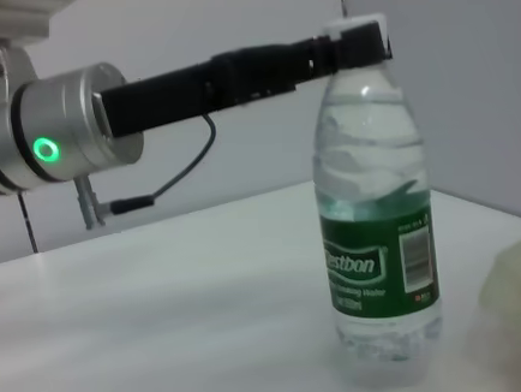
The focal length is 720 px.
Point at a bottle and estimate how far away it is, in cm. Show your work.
Location: (372, 190)
Opposite edges: (323, 233), (430, 218)
Apparent span = √((430 - 323)² + (233 - 218)²) = 108 px
Actual span ≈ 5.8 cm
Depth = focal length × actual span / apparent span = 720 × 5.8 / 108 = 38.7 cm
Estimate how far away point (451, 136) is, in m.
0.737
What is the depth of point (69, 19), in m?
0.762
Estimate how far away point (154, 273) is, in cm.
68.0
